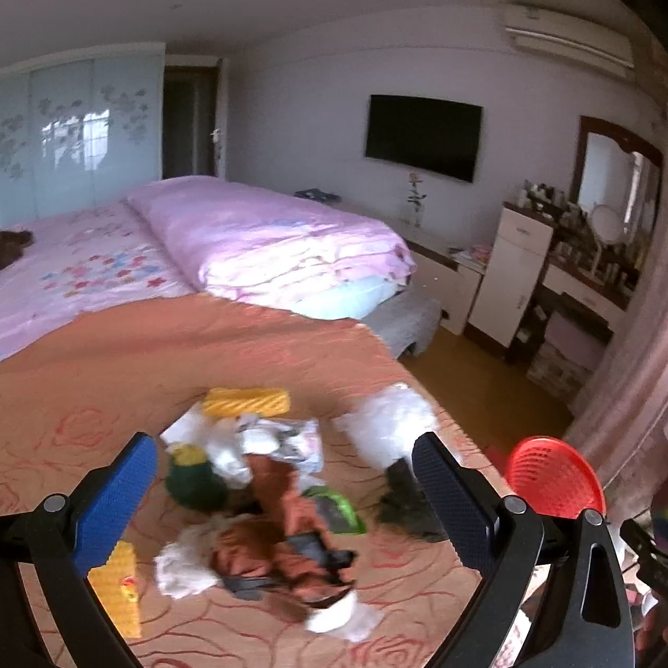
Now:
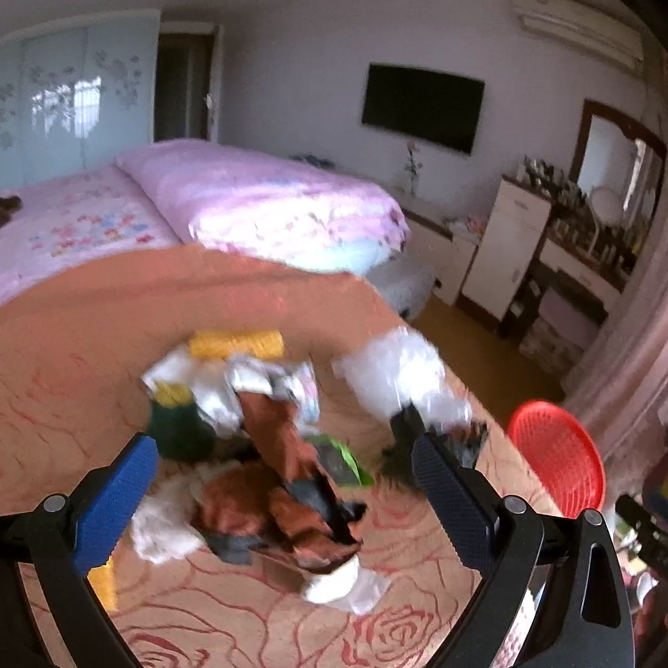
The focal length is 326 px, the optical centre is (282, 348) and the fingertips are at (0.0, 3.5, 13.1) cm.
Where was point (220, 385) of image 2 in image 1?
[232, 443]
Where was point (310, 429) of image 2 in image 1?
[313, 481]
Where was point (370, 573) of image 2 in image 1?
[366, 607]
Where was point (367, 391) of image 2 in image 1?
[366, 445]
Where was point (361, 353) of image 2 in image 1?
[361, 409]
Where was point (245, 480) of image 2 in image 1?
[255, 530]
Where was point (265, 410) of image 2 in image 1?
[271, 470]
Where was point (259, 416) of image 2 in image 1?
[266, 476]
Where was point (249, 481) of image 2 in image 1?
[257, 531]
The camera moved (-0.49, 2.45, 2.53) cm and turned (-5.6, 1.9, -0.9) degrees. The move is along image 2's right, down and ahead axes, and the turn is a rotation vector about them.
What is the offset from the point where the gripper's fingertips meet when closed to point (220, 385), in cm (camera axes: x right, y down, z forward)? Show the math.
In image 1: (232, 443)
Lens distortion: too large to triangulate
Depth: about 23.8 cm
Right of the camera = (x - centre x) * depth / focal length = (220 - 282) * 23.8 / 326 = -4.5 cm
Down from the camera = (y - centre y) * depth / focal length = (385 - 348) * 23.8 / 326 = 2.7 cm
From the fingertips = (right, down, depth) - fingertips = (-4.5, 2.7, 23.8) - (0.0, 3.5, 13.1) = (-4.5, -0.8, 10.7) cm
Would closing now pinch that exact spot? no
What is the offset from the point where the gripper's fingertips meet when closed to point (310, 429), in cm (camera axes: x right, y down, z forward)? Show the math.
In image 1: (313, 481)
Lens distortion: too large to triangulate
Depth: about 24.9 cm
Right of the camera: about 2.1 cm
Down from the camera: about 6.4 cm
From the fingertips = (right, down, depth) - fingertips = (2.1, 6.4, 24.9) - (0.0, 3.5, 13.1) = (2.1, 2.9, 11.8) cm
Would closing now pinch that exact spot? no
